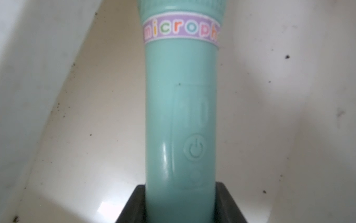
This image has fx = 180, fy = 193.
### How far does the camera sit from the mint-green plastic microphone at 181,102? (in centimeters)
Approximately 7.9 cm.

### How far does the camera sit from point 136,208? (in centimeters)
Approximately 8.0 cm.

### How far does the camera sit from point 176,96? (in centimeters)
Approximately 7.9 cm.

